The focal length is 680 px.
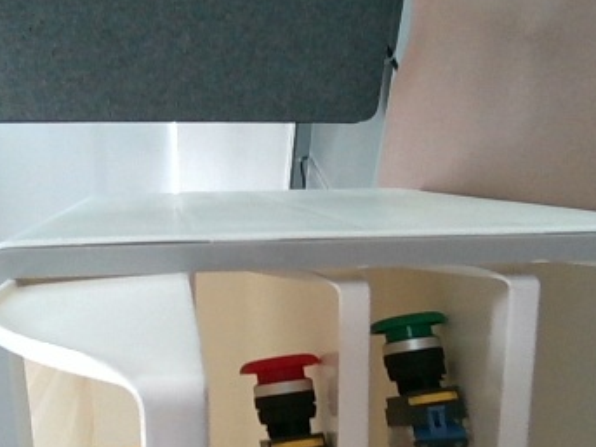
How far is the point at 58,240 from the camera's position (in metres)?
0.23

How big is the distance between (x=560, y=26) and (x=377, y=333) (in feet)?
0.70

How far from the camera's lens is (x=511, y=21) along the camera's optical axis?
0.47m

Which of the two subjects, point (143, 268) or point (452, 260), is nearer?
point (143, 268)

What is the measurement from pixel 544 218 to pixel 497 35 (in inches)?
9.01

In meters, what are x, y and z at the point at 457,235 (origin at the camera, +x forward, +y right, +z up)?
(0.254, 0.058, -0.005)

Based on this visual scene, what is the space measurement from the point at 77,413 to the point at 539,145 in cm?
31.3

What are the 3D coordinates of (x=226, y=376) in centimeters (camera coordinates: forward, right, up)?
(32.9, -3.6, -7.6)

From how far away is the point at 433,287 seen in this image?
0.34 metres

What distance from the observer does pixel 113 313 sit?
0.18 metres

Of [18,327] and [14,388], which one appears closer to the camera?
[18,327]

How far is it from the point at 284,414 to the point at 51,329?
6.24 inches

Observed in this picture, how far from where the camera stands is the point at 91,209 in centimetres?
38.7

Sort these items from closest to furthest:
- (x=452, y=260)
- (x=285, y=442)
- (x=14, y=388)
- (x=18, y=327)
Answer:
(x=18, y=327) < (x=14, y=388) < (x=452, y=260) < (x=285, y=442)

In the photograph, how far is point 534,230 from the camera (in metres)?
0.26

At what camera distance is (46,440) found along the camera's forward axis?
273 mm

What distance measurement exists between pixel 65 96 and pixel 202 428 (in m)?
2.78

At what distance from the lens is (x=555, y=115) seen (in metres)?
0.42

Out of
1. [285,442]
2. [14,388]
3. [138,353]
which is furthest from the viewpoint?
[285,442]

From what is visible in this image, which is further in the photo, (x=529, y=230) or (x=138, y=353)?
(x=529, y=230)

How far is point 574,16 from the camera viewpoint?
0.40 meters

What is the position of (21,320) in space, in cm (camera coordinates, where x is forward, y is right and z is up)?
(18.0, -7.7, -2.7)

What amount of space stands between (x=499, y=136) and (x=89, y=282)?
0.34m
